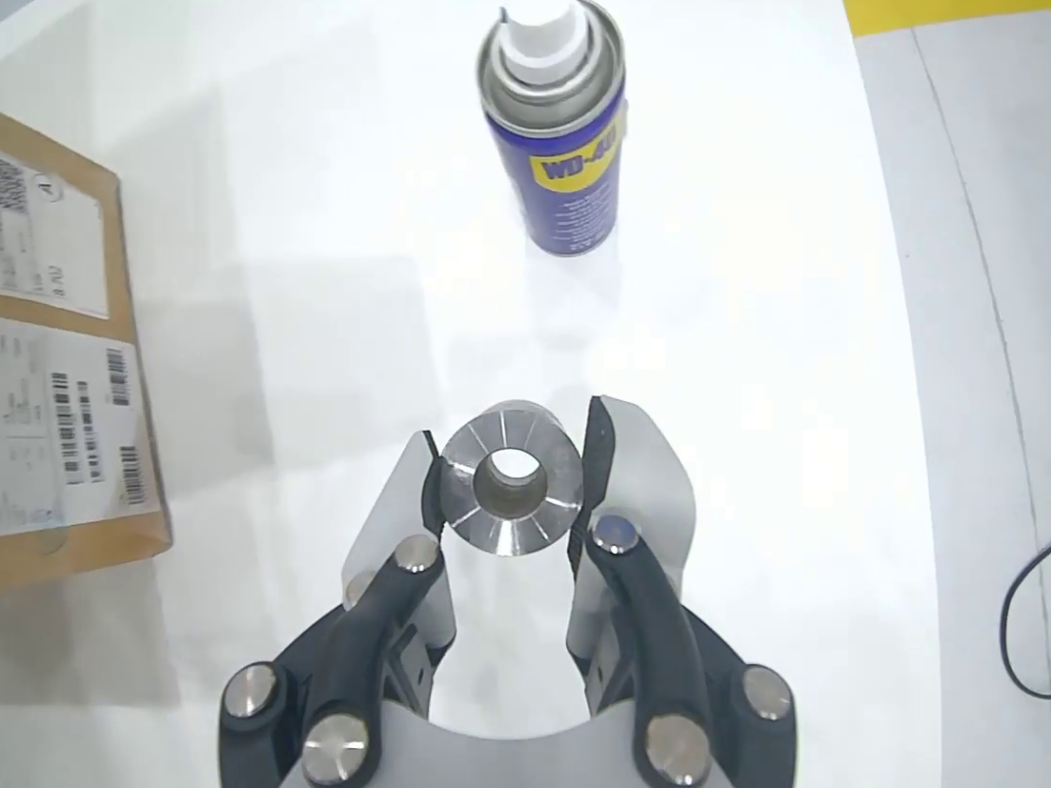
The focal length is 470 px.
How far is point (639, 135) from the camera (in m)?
0.218
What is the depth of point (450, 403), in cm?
23.1
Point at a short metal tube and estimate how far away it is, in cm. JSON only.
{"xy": [510, 533], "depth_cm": 10.7}
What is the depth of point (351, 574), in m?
0.089
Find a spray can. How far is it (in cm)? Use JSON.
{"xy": [557, 121], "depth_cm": 12.9}
